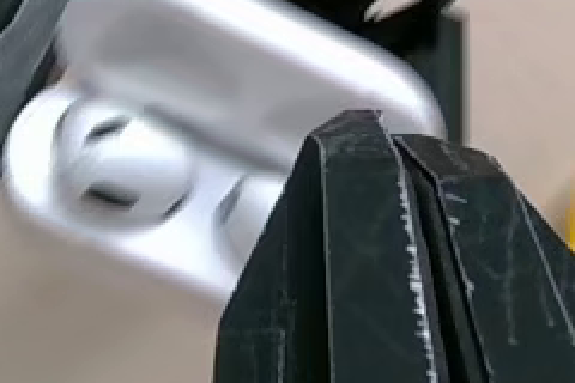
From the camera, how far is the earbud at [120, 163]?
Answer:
Looks like 11.9cm.
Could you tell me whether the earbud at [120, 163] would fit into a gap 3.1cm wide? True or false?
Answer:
True
